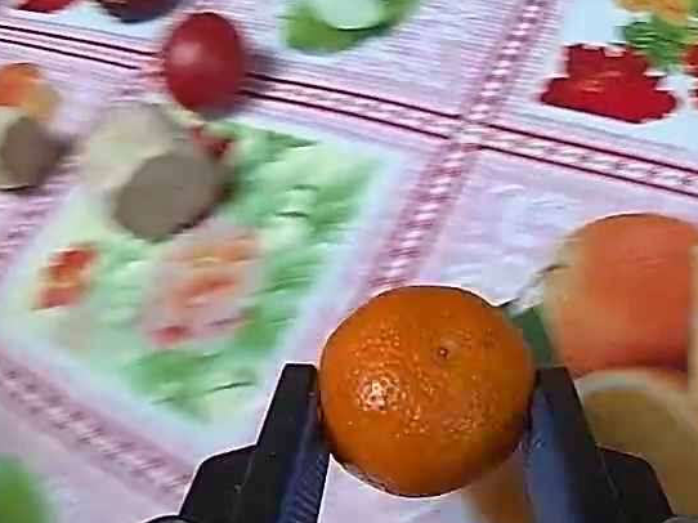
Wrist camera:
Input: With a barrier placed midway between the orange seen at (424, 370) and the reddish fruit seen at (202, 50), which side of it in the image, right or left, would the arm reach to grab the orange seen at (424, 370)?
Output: right
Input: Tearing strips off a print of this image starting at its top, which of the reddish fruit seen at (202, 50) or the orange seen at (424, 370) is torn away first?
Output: the reddish fruit
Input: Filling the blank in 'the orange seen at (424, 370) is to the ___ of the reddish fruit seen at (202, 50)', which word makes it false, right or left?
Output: left
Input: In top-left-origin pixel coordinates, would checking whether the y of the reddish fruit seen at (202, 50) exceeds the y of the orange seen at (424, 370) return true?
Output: no
